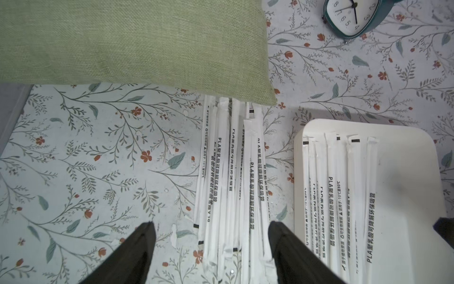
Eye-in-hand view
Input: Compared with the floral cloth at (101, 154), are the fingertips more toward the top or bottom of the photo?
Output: bottom
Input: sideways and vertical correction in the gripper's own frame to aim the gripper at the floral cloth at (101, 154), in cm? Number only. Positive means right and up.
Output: [-18, -5]
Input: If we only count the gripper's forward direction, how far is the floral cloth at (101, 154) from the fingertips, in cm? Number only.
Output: 16
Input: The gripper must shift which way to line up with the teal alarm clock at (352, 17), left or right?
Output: right
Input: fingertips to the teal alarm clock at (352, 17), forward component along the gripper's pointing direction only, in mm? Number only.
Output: 263
